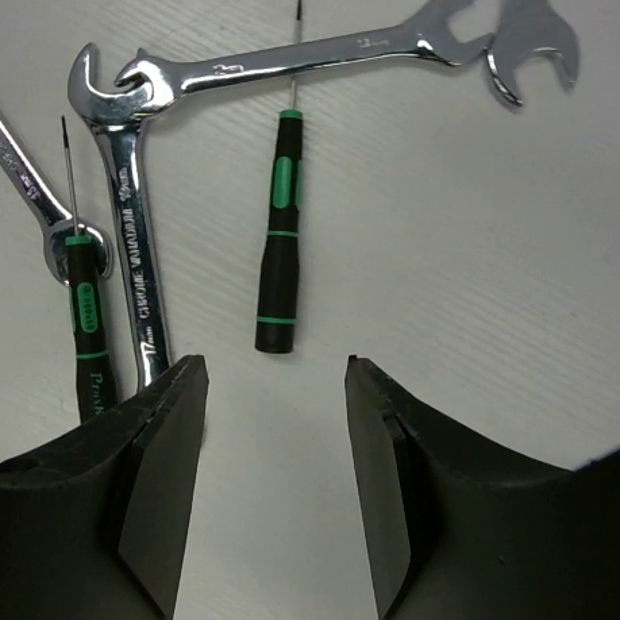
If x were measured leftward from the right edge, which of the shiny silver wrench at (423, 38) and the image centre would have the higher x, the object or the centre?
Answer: the centre
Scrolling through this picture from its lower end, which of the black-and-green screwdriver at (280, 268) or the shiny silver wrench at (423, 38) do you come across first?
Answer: the black-and-green screwdriver
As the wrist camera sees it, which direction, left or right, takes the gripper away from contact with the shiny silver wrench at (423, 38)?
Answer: left
